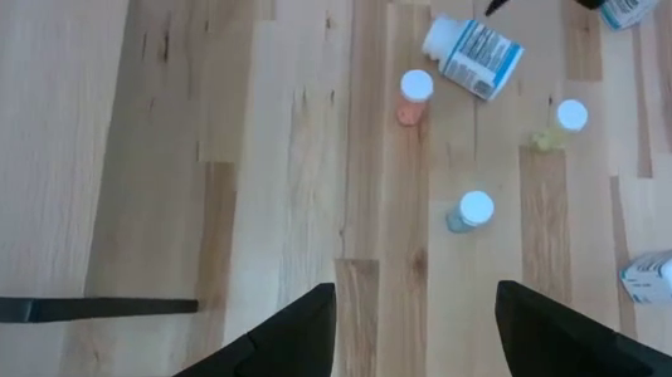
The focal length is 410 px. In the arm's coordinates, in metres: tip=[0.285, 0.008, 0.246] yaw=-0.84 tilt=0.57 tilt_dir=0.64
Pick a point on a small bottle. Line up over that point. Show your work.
Small bottle: at (468, 215)
Going straight down, the gripper lands at: (374, 314)
Error right in the image ~ 0.070 m
Error up in the image ~ 0.074 m
Image right, in the arm's axes = (cos(yaw), sin(yaw)) = (cos(-0.84), sin(-0.84)) = (0.667, -0.745)
Image up, in the arm's axes = (-sin(yaw), cos(yaw)) = (0.745, 0.667)
Move = error right * image right + error up * image up = 0.070 * (0.667, -0.745) + 0.074 * (0.745, 0.667) = (0.102, -0.003) m
Goal = tip + move = (0.285, 0.008) + (0.102, -0.003) = (0.387, 0.005) m
Distance to move = sqrt(0.102**2 + (-0.003)**2) = 0.102 m
Lined up before the move (within 0.02 m)? 0.102 >= 0.02, so no
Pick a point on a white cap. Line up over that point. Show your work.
White cap: at (571, 112)
Going straight down, the gripper lands at: (374, 314)
Error right in the image ~ 0.161 m
Error up in the image ~ 0.163 m
Image right, in the arm's axes = (cos(yaw), sin(yaw)) = (cos(-0.84), sin(-0.84)) = (0.667, -0.745)
Image up, in the arm's axes = (-sin(yaw), cos(yaw)) = (0.745, 0.667)
Move = error right * image right + error up * image up = 0.161 * (0.667, -0.745) + 0.163 * (0.745, 0.667) = (0.229, -0.011) m
Goal = tip + move = (0.285, 0.008) + (0.229, -0.011) = (0.514, -0.003) m
Distance to move = sqrt(0.229**2 + (-0.011)**2) = 0.229 m
Lined up before the move (within 0.02 m)? 0.229 >= 0.02, so no
